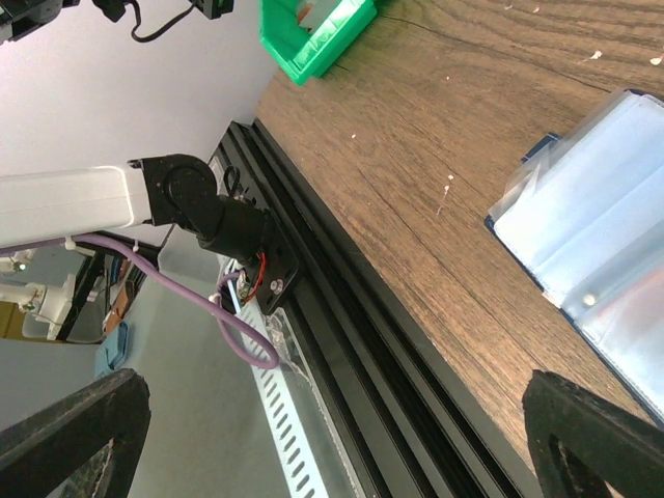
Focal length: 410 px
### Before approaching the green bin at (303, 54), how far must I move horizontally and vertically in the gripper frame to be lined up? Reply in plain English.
The in-plane displacement from the gripper axis to the green bin at (303, 54) amounts to 1.4 in to the left and 3.1 in up.

